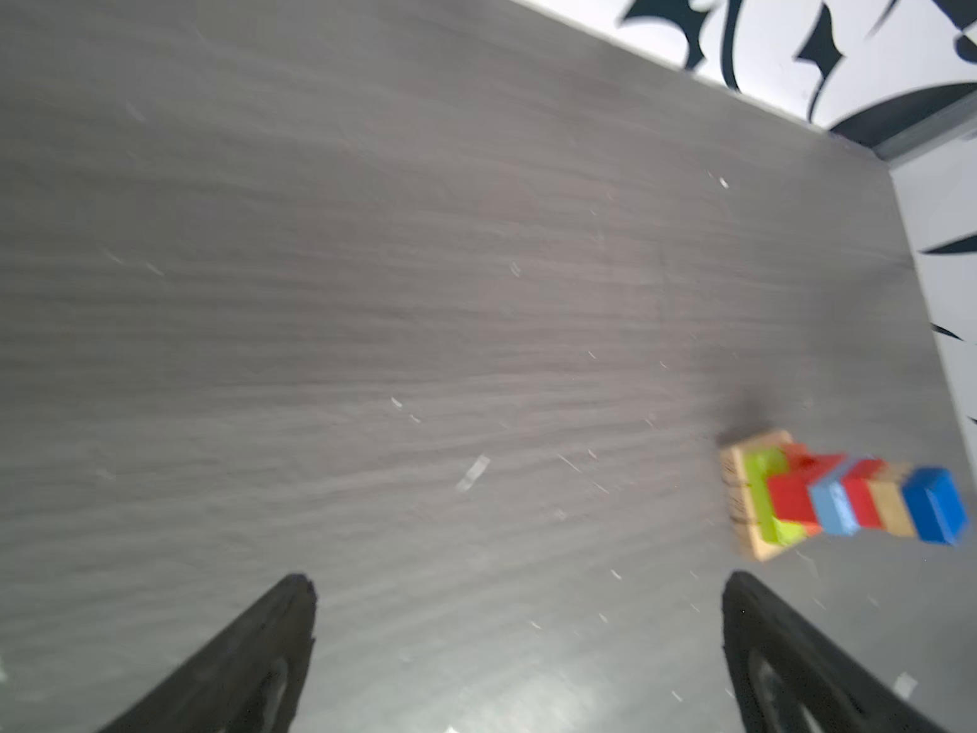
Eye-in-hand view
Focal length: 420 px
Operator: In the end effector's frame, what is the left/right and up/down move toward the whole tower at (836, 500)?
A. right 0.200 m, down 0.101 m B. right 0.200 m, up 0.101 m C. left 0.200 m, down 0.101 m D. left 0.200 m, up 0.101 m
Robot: A
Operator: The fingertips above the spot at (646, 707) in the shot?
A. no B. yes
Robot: B
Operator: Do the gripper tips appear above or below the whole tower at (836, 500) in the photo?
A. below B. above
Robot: A
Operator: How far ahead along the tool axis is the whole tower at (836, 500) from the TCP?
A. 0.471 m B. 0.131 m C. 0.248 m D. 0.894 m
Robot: B
